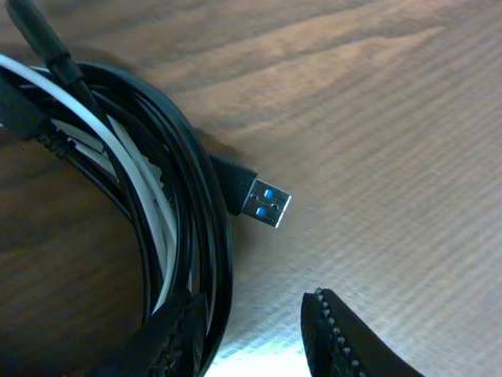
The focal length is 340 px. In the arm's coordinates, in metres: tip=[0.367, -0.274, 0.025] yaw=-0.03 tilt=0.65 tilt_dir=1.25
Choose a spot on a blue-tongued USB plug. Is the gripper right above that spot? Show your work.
Blue-tongued USB plug: pixel (267, 202)
Going straight down, the gripper lands at: (234, 293)
Error right in the image ≈ 0.009 m
Error up in the image ≈ 0.032 m
Image right, in the arm's axes = (cos(yaw), sin(yaw)) = (cos(-0.03), sin(-0.03)) = (1.000, -0.030)
Image up, in the arm's axes = (-sin(yaw), cos(yaw)) = (0.030, 1.000)
Move = error right * image right + error up * image up = 0.009 * (1.000, -0.030) + 0.032 * (0.030, 1.000) = (0.010, 0.032) m
Goal = tip + move = (0.367, -0.274) + (0.010, 0.032) = (0.377, -0.242) m
Distance to move = sqrt(0.010^2 + 0.032^2) = 0.034 m
Lined up (within 0.02 m)? 0.034 >= 0.02, so no
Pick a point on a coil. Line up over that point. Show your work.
Coil: pixel (217, 262)
Going straight down, the gripper lands at: (234, 293)
Error right in the image ≈ -0.008 m
Error up in the image ≈ 0.012 m
Image right, in the arm's axes = (cos(yaw), sin(yaw)) = (cos(-0.03), sin(-0.03)) = (1.000, -0.030)
Image up, in the arm's axes = (-sin(yaw), cos(yaw)) = (0.030, 1.000)
Move = error right * image right + error up * image up = -0.008 * (1.000, -0.030) + 0.012 * (0.030, 1.000) = (-0.008, 0.012) m
Goal = tip + move = (0.367, -0.274) + (-0.008, 0.012) = (0.359, -0.262) m
Distance to move = sqrt((-0.008)^2 + 0.012^2) = 0.014 m
Lined up before moving (within 0.02 m)? 0.014 < 0.02, so yes
